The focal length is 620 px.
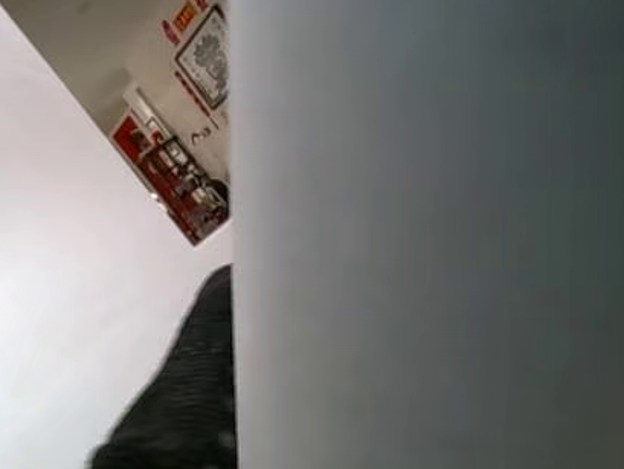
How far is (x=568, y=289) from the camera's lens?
5.1 cm

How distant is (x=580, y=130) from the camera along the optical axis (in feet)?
0.152

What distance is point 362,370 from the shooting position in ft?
0.197

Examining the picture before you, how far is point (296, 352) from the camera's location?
0.203ft

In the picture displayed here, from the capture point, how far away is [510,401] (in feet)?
0.192

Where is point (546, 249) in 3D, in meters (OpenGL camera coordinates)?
(0.019, -0.001, -0.050)

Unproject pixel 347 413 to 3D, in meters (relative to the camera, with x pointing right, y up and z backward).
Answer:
(0.004, -0.018, -0.063)

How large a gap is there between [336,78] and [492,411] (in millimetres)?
35

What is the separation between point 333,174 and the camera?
0.054m

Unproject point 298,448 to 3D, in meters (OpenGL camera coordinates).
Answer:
(-0.001, -0.023, -0.066)

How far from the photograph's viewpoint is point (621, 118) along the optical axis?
0.046 metres

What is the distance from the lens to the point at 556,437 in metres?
0.059

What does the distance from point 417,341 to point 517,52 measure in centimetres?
2.7

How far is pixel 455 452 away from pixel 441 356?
0.012m

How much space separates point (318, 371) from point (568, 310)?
0.025 meters

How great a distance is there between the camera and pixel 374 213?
0.173 ft

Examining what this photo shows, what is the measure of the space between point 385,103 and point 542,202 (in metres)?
0.015
